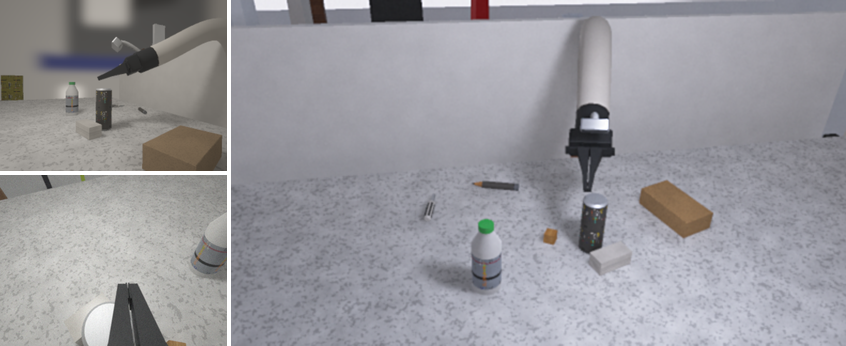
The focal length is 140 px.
> Which lies at the greater depth: the spot at pixel (170, 234) or the block at (79, 317)?
That would be the spot at pixel (170, 234).
> Which lies at the greater depth: the spot at pixel (185, 304) or the spot at pixel (214, 186)?
That would be the spot at pixel (214, 186).
> Which lies at the greater depth: the can at (99, 325) or the spot at pixel (169, 285)?
That would be the spot at pixel (169, 285).
> Which lies at the greater depth: the spot at pixel (20, 261) or the bottle at (222, 239)?
That would be the spot at pixel (20, 261).
